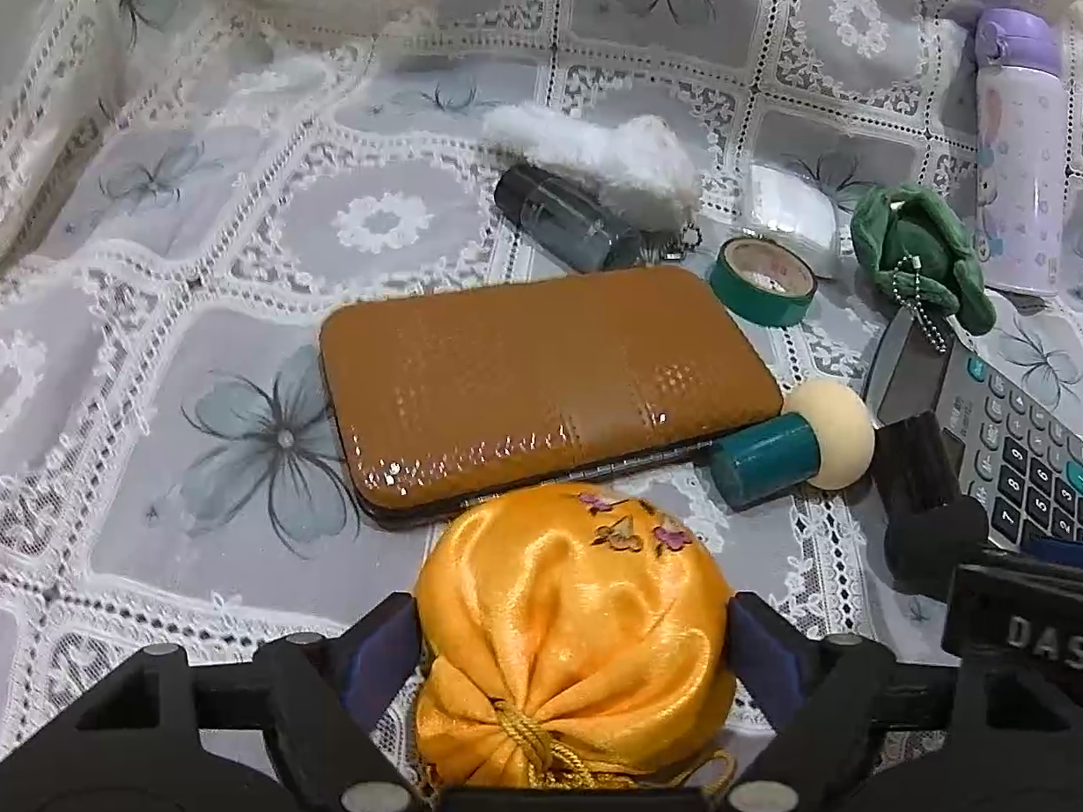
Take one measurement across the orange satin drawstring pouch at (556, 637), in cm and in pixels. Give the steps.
Real size ≈ 5.8 cm
Endpoints: (423, 638), (728, 636)
Size in pixels = √((728 − 423)² + (638 − 636)²) = 305 px
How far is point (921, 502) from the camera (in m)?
0.193
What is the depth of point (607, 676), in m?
0.108
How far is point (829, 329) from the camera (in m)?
0.278
